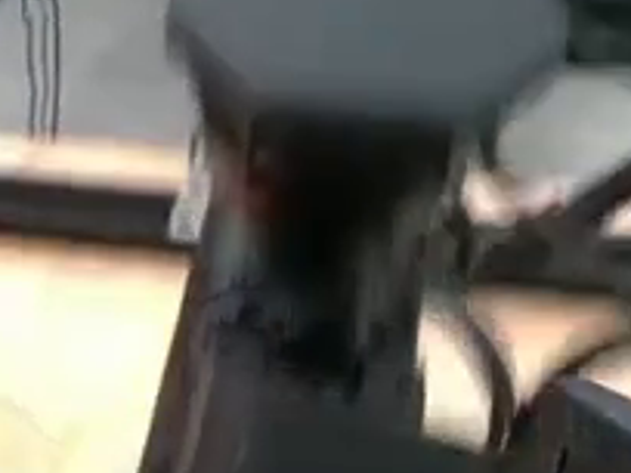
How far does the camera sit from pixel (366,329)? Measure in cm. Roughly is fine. 21 cm.
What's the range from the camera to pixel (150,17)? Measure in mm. 3594 mm.
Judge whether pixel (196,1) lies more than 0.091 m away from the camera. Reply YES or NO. YES.
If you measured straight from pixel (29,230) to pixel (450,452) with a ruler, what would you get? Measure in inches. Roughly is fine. 22 in.
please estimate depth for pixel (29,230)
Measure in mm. 668 mm.
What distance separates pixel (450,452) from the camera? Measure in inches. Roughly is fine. 6 in.
